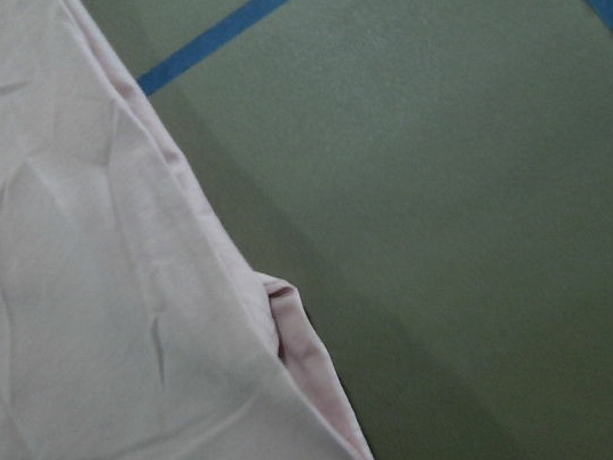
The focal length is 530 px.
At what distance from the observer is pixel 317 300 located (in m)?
0.188

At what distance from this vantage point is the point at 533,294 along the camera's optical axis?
0.171 meters

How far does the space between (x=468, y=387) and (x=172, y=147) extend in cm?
13.9

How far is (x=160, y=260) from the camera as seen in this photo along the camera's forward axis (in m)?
0.195

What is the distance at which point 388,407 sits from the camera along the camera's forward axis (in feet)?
0.578

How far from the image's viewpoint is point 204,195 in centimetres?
20.5

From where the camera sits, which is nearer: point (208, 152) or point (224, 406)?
point (224, 406)

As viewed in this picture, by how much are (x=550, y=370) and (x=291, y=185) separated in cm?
10.8

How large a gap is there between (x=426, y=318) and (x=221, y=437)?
80 millimetres

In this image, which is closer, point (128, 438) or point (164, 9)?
point (128, 438)

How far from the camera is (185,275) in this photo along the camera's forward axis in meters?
0.192

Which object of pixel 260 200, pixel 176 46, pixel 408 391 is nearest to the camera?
pixel 408 391

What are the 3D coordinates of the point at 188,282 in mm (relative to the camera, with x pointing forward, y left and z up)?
(191, 42, -19)

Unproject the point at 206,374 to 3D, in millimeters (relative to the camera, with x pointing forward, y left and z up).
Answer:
(185, 34, -50)

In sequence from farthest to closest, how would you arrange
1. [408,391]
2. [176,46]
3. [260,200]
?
[176,46] → [260,200] → [408,391]

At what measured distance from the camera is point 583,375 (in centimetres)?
16.4

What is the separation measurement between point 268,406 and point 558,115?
0.460 ft

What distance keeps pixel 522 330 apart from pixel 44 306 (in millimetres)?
177

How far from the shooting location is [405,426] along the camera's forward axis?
17.4cm

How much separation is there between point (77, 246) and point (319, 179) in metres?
0.097

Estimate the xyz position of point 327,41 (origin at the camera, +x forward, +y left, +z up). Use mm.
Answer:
(204, -8, 73)

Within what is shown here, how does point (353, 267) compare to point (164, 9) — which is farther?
point (164, 9)

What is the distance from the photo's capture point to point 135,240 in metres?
0.199
